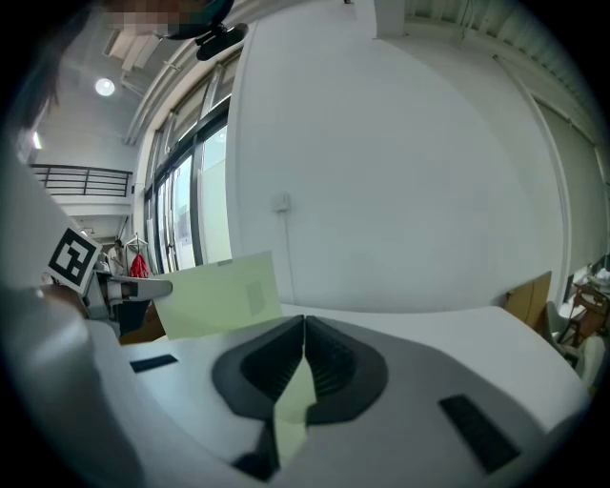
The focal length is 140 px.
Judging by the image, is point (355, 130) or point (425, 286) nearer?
point (425, 286)

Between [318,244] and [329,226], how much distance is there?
0.09 meters

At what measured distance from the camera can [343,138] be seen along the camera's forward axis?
0.54m

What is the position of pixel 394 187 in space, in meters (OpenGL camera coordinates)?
(0.342, 0.222, -0.492)

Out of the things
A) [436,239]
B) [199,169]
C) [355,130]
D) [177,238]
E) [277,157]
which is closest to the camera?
[436,239]

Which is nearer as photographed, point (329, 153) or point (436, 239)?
point (436, 239)

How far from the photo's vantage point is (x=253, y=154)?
71.6 cm

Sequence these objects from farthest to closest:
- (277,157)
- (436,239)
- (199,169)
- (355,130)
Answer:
(199,169)
(277,157)
(355,130)
(436,239)

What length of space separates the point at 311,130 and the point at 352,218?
0.48 metres

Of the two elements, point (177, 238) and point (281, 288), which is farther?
point (177, 238)

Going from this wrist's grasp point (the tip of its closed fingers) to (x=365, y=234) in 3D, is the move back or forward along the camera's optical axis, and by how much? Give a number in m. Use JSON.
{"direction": "forward", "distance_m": 0.441}

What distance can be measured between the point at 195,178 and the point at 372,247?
1.91 m

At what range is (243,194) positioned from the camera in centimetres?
75.6

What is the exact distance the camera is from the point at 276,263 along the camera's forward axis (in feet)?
2.32

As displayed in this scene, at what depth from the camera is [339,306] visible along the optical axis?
0.60m

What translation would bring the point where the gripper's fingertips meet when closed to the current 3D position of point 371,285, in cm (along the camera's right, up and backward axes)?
(27.1, -12.0, -44.4)

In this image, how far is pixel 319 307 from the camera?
0.64 metres

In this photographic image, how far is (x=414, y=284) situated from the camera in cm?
48.6

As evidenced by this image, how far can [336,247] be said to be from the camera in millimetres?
593

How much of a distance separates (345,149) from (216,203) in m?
1.32

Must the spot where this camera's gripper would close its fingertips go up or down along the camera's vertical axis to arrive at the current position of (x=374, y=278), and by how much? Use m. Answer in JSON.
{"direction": "down", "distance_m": 0.091}

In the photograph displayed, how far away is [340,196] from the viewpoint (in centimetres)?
57.1

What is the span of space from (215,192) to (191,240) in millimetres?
648

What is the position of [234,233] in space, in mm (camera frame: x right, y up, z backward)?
(-414, 61, -767)

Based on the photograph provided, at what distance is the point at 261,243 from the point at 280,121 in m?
0.69

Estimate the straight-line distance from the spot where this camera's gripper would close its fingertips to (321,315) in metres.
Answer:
0.47

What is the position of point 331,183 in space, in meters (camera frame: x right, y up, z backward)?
(0.102, 0.257, -0.581)
